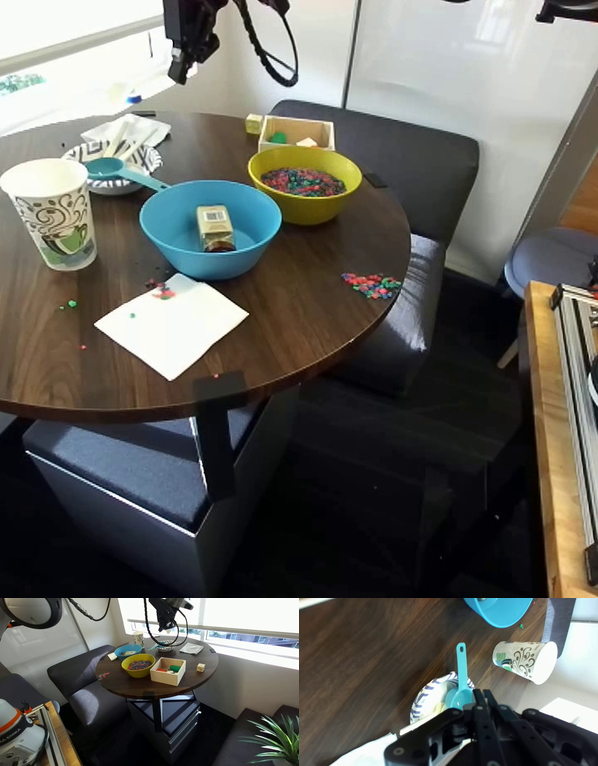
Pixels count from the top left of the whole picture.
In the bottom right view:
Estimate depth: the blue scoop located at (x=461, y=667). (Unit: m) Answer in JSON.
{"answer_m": 0.278}
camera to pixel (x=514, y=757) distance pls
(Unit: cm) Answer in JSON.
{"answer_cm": 8.4}
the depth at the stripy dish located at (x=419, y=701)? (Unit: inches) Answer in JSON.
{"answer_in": 11.4}
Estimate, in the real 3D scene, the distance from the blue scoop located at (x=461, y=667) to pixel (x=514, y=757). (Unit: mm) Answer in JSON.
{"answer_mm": 204}
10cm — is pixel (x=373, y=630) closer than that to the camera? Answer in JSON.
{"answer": false}
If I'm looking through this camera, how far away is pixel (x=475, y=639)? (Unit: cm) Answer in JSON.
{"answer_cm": 36.3}
